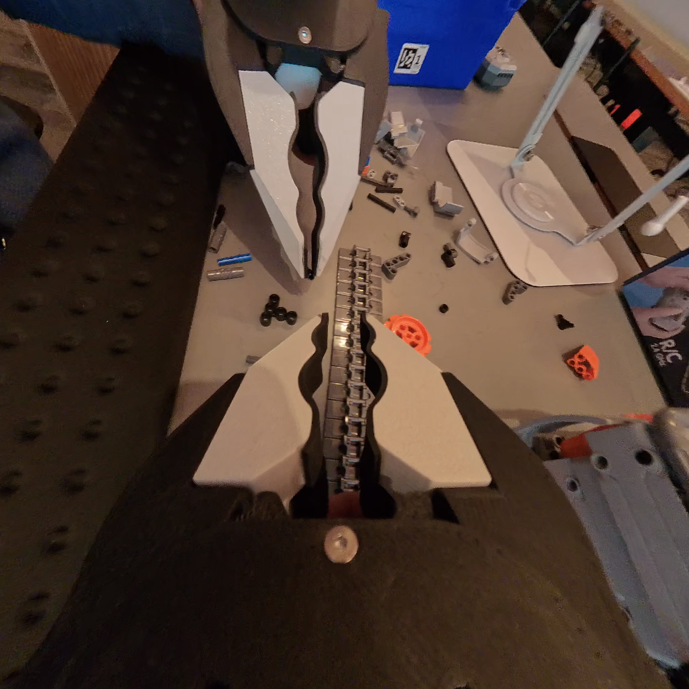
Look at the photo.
**Does the gap between the lens and the table located at (484,354) exceed 4 inches? Yes or no?**
Yes.

**How far from the camera would you say pixel (365,319) is in inches? No need to be exact.**
5 inches.

**Quick one: depth of pixel (489,238) in inches? No need to be exact.**
12 inches.

**In three-dimensional space, how far apart are the table located at (484,354) and pixel (92,455) in inches? No need to be exact.**
10 inches.

**Give the 3D distance separating pixel (365,319) and pixel (521,452). (in inches) No need to be exact.**
3 inches.

**At what distance from the camera does pixel (241,239) appear in inches? No need to be exact.**
9 inches.

**Between pixel (458,183) and pixel (446,436), how far is it in inches? No need to be exact.**
14 inches.

**I need to know which of pixel (446,436) and pixel (458,183) is farther from the camera.**
Pixel (458,183).

